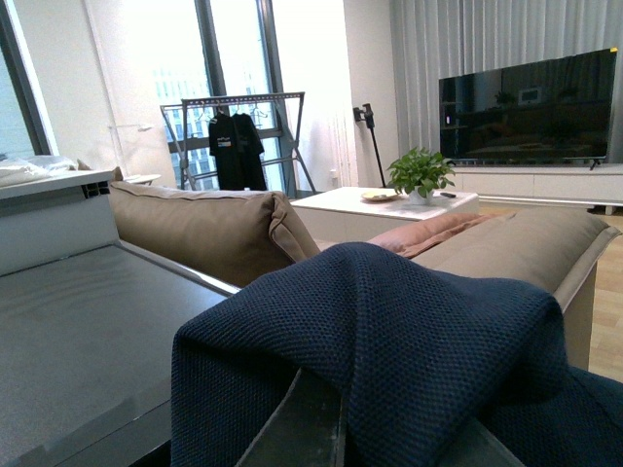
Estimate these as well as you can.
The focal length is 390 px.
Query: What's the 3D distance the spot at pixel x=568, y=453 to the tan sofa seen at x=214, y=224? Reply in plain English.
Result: The segment joining the spot at pixel x=568, y=453 and the tan sofa seen at x=214, y=224 has a length of 69.8 centimetres.
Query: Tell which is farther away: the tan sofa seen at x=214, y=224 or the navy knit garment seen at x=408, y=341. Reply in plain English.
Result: Out of the tan sofa seen at x=214, y=224 and the navy knit garment seen at x=408, y=341, the one further from the camera is the tan sofa.
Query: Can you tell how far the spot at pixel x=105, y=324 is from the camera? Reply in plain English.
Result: The z-distance from the camera to the spot at pixel x=105, y=324 is 34.2 centimetres.
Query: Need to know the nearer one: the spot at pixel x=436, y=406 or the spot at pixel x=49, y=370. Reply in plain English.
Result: Of the spot at pixel x=436, y=406 and the spot at pixel x=49, y=370, the lower depth value goes to the spot at pixel x=436, y=406.
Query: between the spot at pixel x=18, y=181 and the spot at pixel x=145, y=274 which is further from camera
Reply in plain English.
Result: Of the spot at pixel x=18, y=181 and the spot at pixel x=145, y=274, the one sitting further away is the spot at pixel x=18, y=181.
